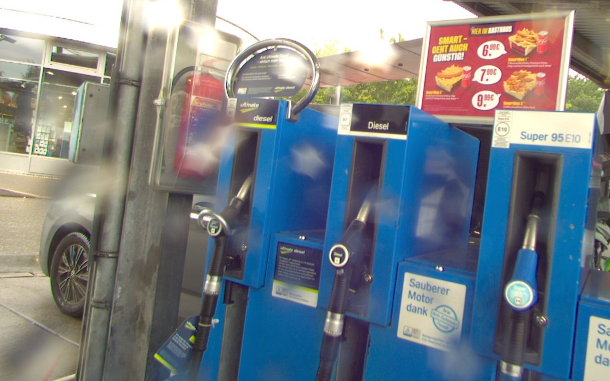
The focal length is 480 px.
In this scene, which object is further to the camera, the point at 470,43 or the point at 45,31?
the point at 45,31

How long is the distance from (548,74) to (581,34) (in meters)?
0.17

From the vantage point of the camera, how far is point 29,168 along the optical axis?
44.7 feet

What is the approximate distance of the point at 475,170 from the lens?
5.15 feet

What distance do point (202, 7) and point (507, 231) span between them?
1.68m

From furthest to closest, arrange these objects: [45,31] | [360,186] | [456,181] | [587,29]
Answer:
[45,31] → [360,186] → [456,181] → [587,29]

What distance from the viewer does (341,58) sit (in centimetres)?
1359

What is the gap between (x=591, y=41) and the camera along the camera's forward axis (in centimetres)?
118

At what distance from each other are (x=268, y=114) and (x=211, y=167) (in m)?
0.62

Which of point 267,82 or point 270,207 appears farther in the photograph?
point 270,207

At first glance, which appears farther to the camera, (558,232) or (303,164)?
(558,232)

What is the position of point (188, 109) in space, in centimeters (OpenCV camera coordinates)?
(-42, -29, 176)

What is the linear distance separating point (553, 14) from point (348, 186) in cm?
80

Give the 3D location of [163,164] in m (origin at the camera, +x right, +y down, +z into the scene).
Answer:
(-0.55, -0.10, 1.91)

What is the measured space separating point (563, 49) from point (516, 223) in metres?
1.19

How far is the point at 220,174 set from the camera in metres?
1.90

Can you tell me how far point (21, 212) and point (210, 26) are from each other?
8151 millimetres

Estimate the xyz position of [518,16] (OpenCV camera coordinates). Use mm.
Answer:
(605, -476, 1286)

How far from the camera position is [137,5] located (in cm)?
201

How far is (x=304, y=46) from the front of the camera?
53.2 inches

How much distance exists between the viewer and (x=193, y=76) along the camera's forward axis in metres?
1.77

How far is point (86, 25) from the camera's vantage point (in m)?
13.3

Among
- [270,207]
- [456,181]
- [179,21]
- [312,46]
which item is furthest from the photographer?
[270,207]
